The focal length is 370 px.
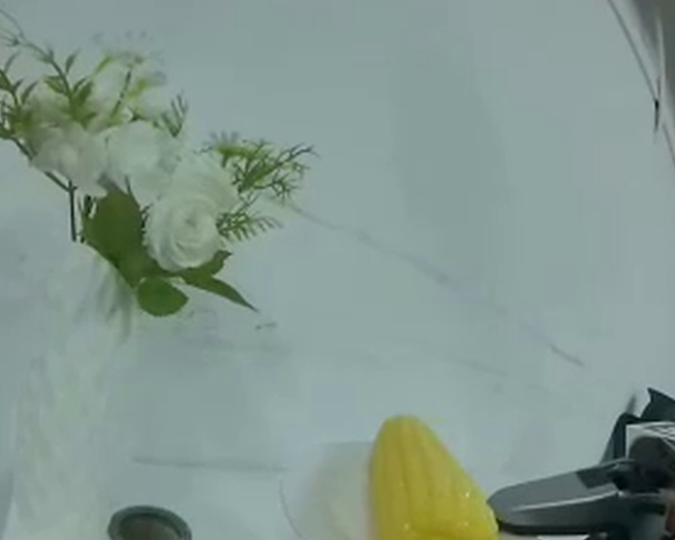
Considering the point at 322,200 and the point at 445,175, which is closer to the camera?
the point at 322,200

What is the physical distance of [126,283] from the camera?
0.649 ft

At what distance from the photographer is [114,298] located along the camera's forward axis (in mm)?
192

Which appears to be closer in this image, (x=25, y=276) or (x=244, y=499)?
(x=25, y=276)

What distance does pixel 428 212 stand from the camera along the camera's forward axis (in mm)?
538

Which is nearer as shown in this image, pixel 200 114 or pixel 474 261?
pixel 200 114

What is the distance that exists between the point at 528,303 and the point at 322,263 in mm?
494

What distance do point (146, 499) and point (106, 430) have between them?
151mm

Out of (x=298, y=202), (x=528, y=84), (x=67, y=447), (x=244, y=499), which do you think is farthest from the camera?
(x=528, y=84)

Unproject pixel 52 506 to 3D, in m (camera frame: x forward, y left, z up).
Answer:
(0.157, 0.179, -0.139)

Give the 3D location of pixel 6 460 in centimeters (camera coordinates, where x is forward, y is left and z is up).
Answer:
(23.8, 32.1, -16.4)

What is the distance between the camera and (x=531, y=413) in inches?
31.59

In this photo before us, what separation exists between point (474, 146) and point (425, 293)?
0.815 feet

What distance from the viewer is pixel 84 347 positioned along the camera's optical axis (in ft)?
0.576

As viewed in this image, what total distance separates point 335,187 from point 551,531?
0.389m

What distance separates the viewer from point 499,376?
690 mm

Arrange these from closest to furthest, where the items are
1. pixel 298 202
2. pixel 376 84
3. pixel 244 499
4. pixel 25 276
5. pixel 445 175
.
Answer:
pixel 25 276 < pixel 244 499 < pixel 298 202 < pixel 376 84 < pixel 445 175

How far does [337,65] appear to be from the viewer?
1.456 ft

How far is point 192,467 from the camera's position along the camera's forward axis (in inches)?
13.93

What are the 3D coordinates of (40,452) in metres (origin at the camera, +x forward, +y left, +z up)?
(0.158, 0.177, -0.099)

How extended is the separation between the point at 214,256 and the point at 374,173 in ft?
1.029

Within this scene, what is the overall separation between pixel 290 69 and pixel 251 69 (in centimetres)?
4.6

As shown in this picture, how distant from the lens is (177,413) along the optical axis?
345 millimetres
